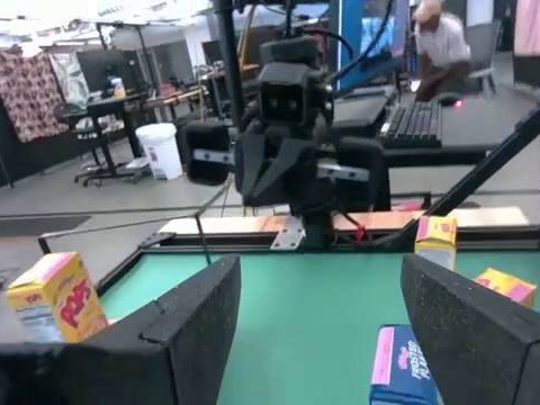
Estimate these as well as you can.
The distance between the lens and the surface at (390, 237) is 0.590 m.
As the crow flies, the surface at (403, 106) to the surface at (390, 237) is 0.883 m.
Compared with the surface at (443, 240), the surface at (330, 255) is farther from the lens by 0.233 m.
Seen from the camera, of the surface at (3, 294) and the surface at (156, 164) the further one is the surface at (156, 164).
Between the surface at (403, 106) and the surface at (464, 129), the one closer to the camera is the surface at (464, 129).
